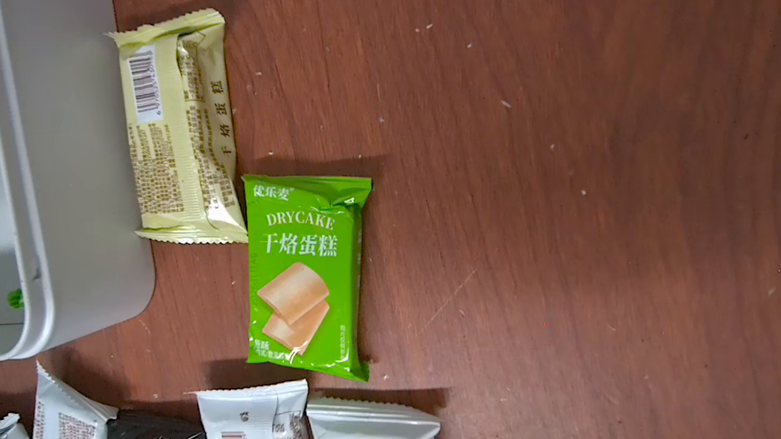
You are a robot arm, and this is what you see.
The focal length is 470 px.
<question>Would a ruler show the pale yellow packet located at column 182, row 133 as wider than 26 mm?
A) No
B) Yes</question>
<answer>B) Yes</answer>
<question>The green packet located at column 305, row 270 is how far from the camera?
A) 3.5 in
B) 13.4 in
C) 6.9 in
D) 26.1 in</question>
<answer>C) 6.9 in</answer>
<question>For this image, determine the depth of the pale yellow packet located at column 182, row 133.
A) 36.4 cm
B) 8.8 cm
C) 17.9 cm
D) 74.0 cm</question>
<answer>C) 17.9 cm</answer>
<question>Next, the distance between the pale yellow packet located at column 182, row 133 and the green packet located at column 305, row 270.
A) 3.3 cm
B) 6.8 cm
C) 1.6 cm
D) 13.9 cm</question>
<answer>B) 6.8 cm</answer>
